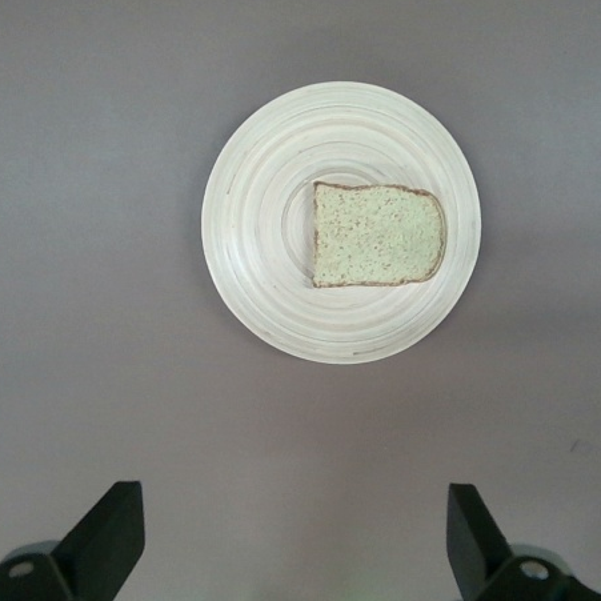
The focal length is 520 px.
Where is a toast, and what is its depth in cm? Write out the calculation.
Location: (377, 233)
Edge pixels: (314, 235), (443, 237)
Size in pixels = √((443 − 314)² + (237 − 235)²) = 129 px
Physical size ≈ 14.3 cm
Depth = focal length × physical size / size in pixels = 520 × 14.3 / 129 = 57.6 cm
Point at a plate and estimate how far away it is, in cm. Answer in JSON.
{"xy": [259, 260], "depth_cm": 59.1}
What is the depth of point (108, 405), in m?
0.641
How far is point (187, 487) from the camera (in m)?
0.669
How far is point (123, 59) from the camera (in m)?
0.551
